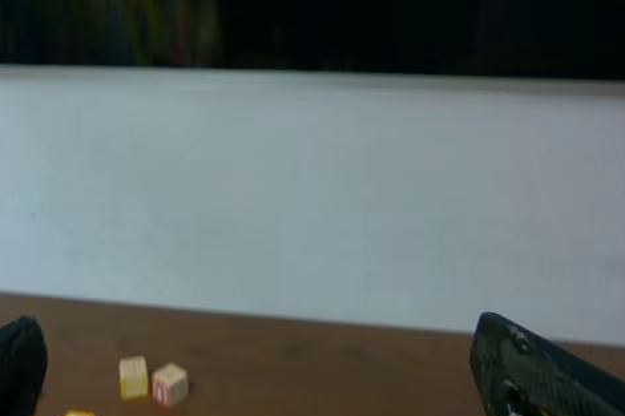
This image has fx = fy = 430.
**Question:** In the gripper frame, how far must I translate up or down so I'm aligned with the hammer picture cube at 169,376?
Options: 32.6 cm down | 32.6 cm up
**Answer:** 32.6 cm down

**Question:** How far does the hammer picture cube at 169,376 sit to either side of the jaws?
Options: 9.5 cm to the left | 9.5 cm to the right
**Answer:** 9.5 cm to the left

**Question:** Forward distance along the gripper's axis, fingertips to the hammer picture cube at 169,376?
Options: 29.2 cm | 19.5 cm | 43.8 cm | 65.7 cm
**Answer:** 29.2 cm

